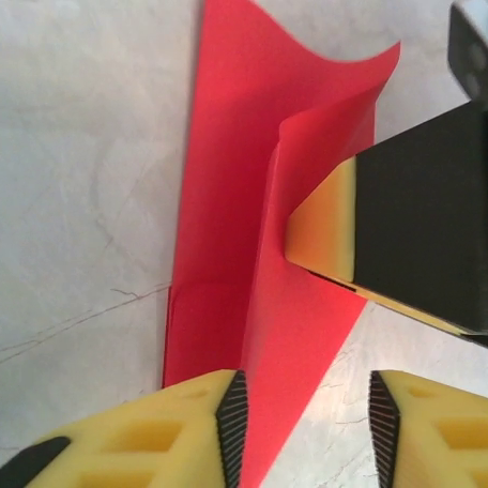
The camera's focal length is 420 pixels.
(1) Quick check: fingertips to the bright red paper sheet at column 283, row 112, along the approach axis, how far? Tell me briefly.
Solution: Close to 93 mm.
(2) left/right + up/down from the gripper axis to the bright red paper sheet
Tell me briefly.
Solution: Just 8 mm to the left and 44 mm up.
